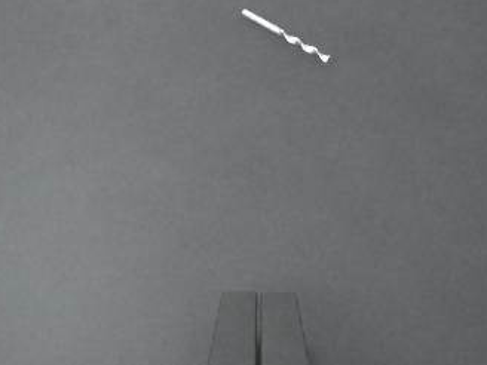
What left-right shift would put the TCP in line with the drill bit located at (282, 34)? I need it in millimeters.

From here, 11 millimeters to the right.

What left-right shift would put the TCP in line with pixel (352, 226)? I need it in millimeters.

From here, 32 millimeters to the right.

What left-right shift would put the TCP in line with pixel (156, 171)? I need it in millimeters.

From here, 37 millimeters to the left.

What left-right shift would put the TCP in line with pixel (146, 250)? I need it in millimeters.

From here, 35 millimeters to the left.

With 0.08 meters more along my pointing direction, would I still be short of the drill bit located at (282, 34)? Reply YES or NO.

YES

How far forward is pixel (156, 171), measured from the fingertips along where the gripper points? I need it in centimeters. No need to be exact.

5 centimeters more.

